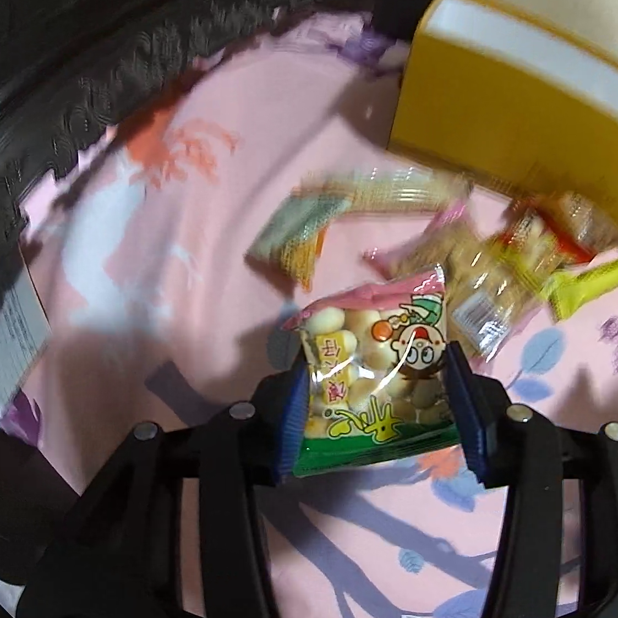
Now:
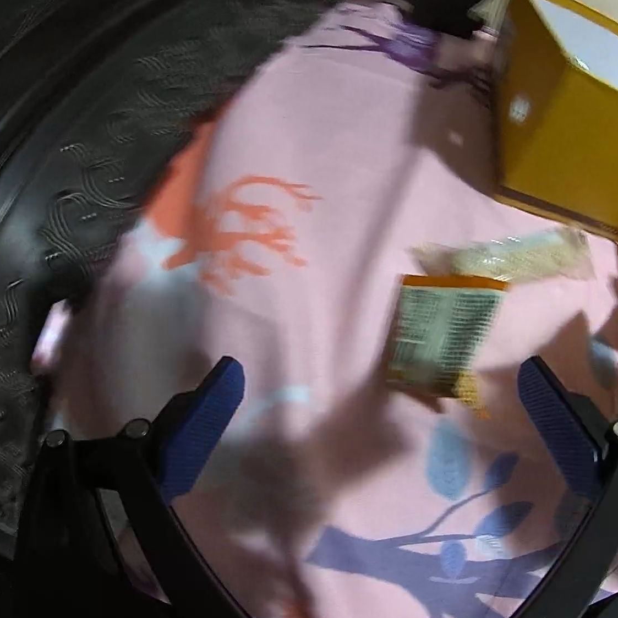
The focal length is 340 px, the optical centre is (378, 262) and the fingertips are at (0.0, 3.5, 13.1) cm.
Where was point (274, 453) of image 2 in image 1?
[150, 288]
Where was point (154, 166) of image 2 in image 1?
[132, 105]
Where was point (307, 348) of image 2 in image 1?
[201, 231]
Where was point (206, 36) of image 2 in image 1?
[188, 25]
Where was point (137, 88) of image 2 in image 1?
[134, 51]
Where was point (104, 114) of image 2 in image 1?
[110, 64]
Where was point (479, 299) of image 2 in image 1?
[328, 200]
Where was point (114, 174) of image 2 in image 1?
[107, 102]
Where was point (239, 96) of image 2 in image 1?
[210, 74]
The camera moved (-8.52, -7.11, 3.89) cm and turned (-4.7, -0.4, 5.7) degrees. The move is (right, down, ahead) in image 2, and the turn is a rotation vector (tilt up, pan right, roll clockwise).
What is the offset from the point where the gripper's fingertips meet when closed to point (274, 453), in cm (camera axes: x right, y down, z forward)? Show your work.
In image 1: (150, 288)
Lens distortion: too large to triangulate
Depth by eye ≈ 13.9 cm
Right of the camera ≈ -5.0 cm
Down from the camera ≈ 9.2 cm
Offset = (right, down, depth) − fingertips = (-5.0, 9.2, 13.9) − (0.0, 3.5, 13.1) = (-5.0, 5.7, 0.8) cm
Would the fingertips close on that exact spot? no
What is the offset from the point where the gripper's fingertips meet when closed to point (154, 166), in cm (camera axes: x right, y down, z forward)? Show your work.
In image 1: (132, 105)
Lens distortion: too large to triangulate
Depth by eye ≈ 14.5 cm
Right of the camera ≈ -11.8 cm
Down from the camera ≈ -5.1 cm
Offset = (right, down, depth) − fingertips = (-11.8, -5.1, 14.5) − (0.0, 3.5, 13.1) = (-11.8, -8.6, 1.4) cm
Would the fingertips close on that exact spot? no
